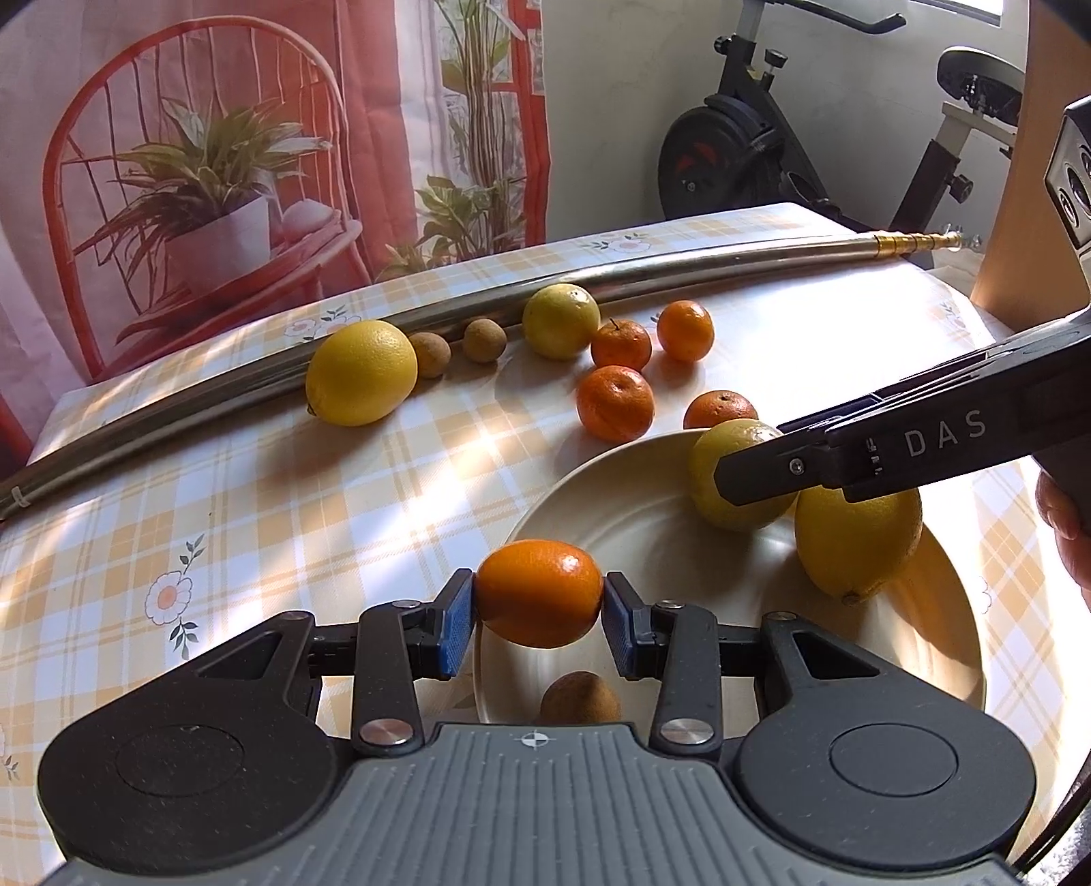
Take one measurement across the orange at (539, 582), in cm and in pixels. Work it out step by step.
Actual size ≈ 3.1 cm
Opposite edges: (535, 648), (542, 539)
Size in the image = √((542 - 535)² + (648 - 539)²) = 109 px
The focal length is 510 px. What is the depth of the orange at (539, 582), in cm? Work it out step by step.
Distance = focal length · actual size / size in the image = 510 · 3.1 / 109 = 14.5 cm
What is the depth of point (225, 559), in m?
0.21
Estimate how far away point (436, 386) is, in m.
0.29
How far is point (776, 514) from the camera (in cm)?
18.1
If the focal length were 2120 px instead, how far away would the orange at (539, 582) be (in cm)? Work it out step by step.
Distance = focal length · actual size / size in the image = 2120 · 3.1 / 109 = 60.3 cm
